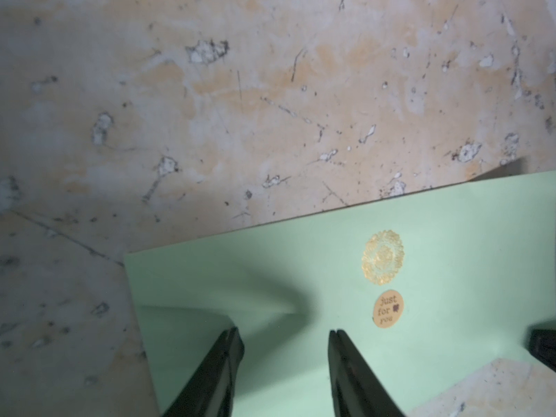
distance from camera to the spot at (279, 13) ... 91 millimeters
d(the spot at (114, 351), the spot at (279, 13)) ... 134 millimeters
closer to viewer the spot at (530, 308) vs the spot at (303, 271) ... The spot at (303, 271)
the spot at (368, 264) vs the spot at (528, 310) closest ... The spot at (368, 264)
